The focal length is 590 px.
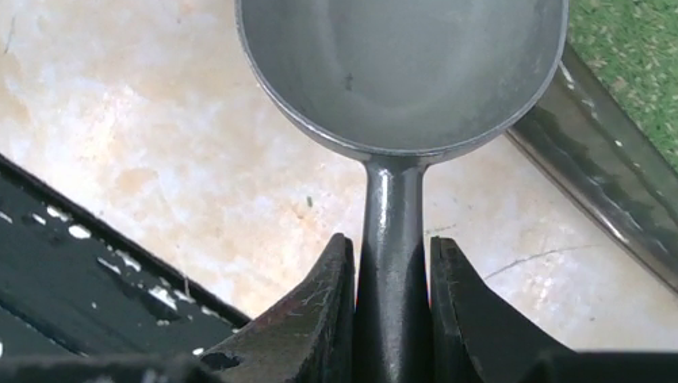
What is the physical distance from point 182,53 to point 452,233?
0.598 ft

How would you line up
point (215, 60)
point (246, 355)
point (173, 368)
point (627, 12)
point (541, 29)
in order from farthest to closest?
point (215, 60) > point (627, 12) > point (541, 29) > point (246, 355) > point (173, 368)

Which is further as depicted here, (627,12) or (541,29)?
(627,12)

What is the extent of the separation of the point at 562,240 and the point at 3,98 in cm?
32.6

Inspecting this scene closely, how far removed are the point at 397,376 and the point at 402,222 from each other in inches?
1.21

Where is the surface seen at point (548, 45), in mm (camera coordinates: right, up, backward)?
(49, 34, -130)

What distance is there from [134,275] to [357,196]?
0.134 metres

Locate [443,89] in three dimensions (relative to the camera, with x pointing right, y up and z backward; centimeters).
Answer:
(2.6, 2.5, -14.3)

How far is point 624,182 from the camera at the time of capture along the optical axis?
22.3 cm

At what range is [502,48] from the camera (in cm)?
13.9

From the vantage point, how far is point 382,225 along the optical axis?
0.408 feet

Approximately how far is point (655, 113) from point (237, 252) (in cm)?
24.5

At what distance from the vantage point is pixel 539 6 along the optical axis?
5.32 inches

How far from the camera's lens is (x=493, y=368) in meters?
0.068

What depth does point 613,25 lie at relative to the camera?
0.299 m

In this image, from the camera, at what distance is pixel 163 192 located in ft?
1.137

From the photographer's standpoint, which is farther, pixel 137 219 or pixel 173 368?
pixel 137 219

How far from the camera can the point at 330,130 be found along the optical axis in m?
0.132

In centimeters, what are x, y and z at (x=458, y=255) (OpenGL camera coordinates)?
(2.6, -1.4, -12.7)

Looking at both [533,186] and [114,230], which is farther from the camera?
[114,230]

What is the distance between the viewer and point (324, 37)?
0.146 meters

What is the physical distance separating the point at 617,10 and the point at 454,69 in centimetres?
20.9

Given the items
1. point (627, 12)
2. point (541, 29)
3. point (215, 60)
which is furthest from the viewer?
point (215, 60)
